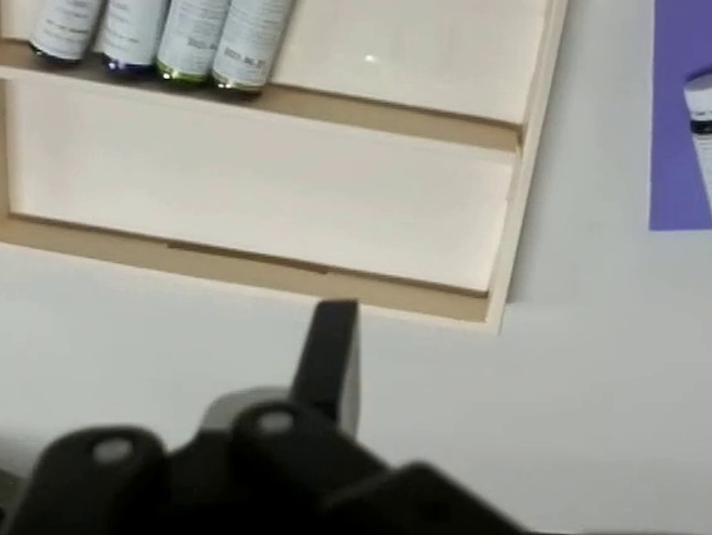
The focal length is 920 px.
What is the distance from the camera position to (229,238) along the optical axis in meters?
0.457

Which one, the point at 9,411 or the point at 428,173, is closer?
the point at 428,173

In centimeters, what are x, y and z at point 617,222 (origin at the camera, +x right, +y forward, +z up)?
(12.3, 42.3, 2.1)

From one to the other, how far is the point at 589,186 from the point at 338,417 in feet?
1.030

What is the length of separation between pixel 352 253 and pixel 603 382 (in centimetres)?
14.4

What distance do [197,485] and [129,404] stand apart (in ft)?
1.356

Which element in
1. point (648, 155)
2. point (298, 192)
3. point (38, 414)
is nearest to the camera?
point (648, 155)

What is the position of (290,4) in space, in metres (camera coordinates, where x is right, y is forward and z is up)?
(-0.027, 0.394, 0.113)

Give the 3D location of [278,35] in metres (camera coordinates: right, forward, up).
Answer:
(-0.033, 0.399, 0.101)

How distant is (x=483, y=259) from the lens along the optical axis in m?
0.441

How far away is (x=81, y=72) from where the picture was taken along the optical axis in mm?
417

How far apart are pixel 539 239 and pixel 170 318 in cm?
19.3

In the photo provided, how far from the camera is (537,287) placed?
0.444m

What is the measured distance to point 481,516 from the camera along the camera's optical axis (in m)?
0.091

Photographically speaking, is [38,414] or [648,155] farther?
[38,414]

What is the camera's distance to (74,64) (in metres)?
0.420

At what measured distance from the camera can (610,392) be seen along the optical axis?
465 mm

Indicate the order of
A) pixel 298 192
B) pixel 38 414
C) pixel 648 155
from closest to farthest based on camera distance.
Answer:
pixel 648 155 < pixel 298 192 < pixel 38 414

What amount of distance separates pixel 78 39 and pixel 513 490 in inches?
12.45

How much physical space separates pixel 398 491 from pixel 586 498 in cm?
43.1

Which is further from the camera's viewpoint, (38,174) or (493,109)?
(38,174)

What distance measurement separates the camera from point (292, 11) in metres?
0.404

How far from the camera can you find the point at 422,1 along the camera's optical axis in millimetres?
393
